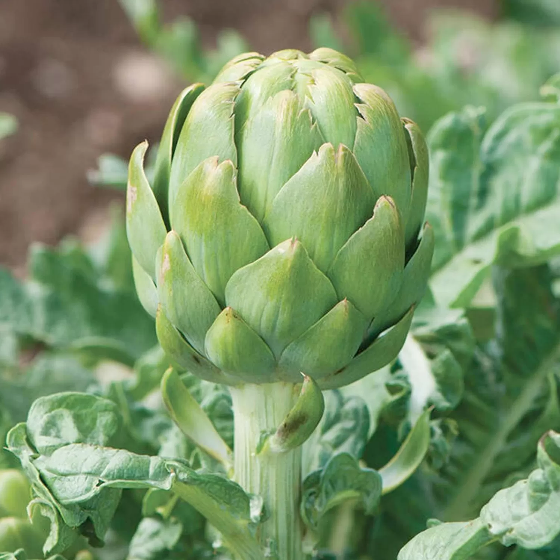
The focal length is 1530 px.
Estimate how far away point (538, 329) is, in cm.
67.0
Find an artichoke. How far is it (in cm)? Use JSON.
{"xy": [283, 224], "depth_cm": 46.8}
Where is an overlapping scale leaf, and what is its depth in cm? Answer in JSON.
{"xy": [215, 224], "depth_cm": 47.0}
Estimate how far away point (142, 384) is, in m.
0.666
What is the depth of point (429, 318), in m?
0.620
